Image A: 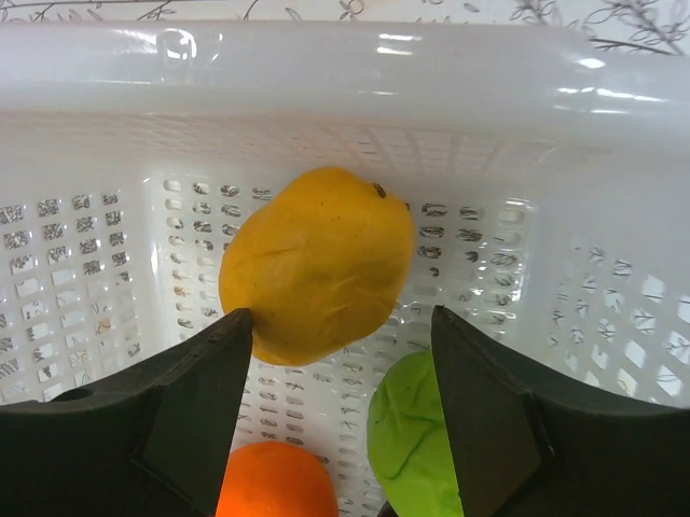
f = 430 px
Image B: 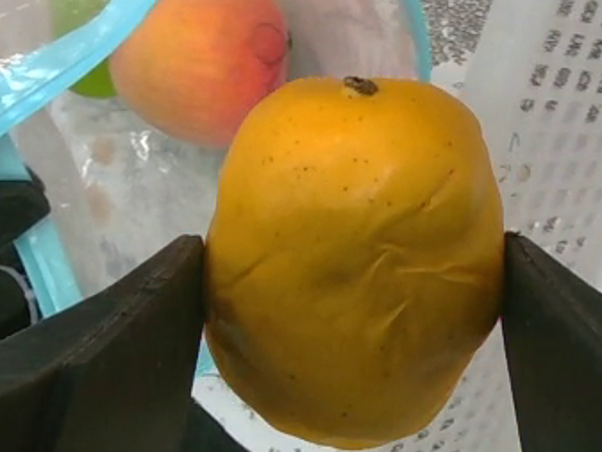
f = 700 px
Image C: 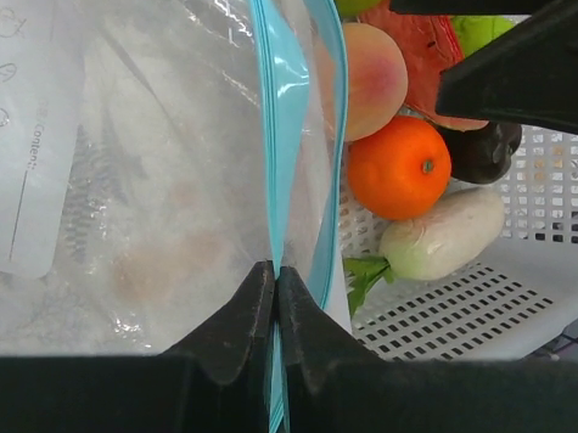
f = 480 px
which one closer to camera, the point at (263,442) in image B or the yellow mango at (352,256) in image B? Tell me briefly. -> Looks like the yellow mango at (352,256) in image B.
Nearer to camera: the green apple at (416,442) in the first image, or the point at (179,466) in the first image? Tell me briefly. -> The point at (179,466) in the first image is closest.
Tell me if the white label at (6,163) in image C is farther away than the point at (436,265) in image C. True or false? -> false
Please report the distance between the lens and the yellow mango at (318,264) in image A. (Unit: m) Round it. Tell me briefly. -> It's about 0.14 m away.
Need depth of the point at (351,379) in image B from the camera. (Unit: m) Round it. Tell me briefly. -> The depth is 0.13 m.
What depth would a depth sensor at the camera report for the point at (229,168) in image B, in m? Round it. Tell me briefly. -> 0.13 m.
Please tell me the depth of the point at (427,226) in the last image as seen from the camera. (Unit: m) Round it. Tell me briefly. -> I'd estimate 0.36 m.
